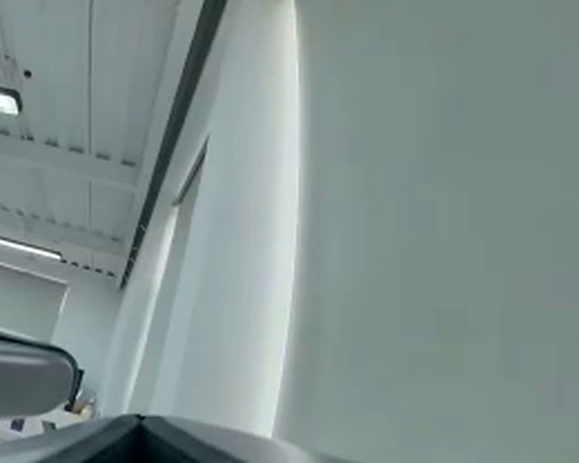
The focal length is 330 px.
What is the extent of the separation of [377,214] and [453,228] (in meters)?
0.130

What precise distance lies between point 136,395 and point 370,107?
1.799 meters

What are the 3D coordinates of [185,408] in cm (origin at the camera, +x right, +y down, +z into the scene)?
(-14.6, 28.1, 47.8)

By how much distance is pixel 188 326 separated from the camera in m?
0.542

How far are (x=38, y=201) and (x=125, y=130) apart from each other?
178.5 centimetres

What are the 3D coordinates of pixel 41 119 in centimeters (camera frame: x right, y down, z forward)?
(-175.7, -89.4, 196.8)

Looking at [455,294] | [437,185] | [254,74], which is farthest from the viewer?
[254,74]

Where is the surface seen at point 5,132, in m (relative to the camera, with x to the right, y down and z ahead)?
(-2.206, -0.876, 2.015)

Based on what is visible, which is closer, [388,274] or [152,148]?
[388,274]

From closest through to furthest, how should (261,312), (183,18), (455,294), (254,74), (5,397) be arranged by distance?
(5,397) < (455,294) < (261,312) < (254,74) < (183,18)

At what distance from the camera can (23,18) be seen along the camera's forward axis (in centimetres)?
128.7

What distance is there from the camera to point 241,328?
1.861 ft

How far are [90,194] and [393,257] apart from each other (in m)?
3.178

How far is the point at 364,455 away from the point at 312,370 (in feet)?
0.517

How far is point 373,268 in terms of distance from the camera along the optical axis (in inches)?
18.02

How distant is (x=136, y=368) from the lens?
1.892m

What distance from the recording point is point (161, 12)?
4.762 feet

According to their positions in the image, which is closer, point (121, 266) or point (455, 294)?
point (455, 294)

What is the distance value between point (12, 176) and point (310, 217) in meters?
3.343

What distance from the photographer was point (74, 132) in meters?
2.127

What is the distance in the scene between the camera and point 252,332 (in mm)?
572

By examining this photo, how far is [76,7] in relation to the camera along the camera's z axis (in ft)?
4.362
